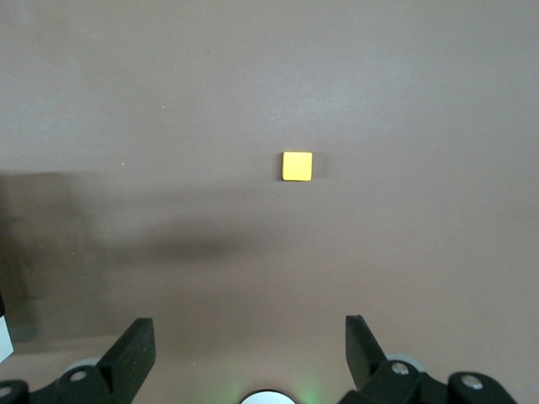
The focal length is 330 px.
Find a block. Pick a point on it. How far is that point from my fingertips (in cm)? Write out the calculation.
Where the fingertips would meet: pixel (250, 321), depth: about 16.4 cm
Block: pixel (296, 162), depth: about 59.1 cm
Ahead = object depth - fingertip depth = 59.1 - 16.4 = 42.7 cm
Right of the fingertips: about 5.6 cm
Down from the fingertips: about -13.5 cm
Distance = sqrt(ahead^2 + right^2 + down^2) = sqrt(42.7^2 + 5.6^2 + (-13.5)^2) = 45.1 cm
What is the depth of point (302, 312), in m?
0.689
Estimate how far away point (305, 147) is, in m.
0.625
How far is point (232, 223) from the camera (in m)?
0.654
